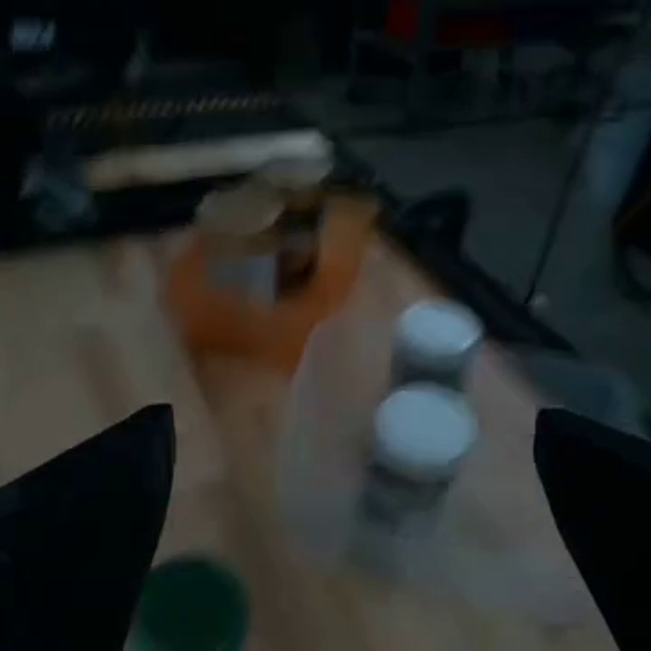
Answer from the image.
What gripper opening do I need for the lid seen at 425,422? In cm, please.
Approximately 4.7 centimeters.
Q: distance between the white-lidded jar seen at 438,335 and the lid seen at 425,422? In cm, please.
Straight line: 6.7 centimeters.
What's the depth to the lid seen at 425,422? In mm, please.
It's 276 millimeters away.
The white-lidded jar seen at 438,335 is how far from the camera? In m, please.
It's roughly 0.327 meters from the lens.
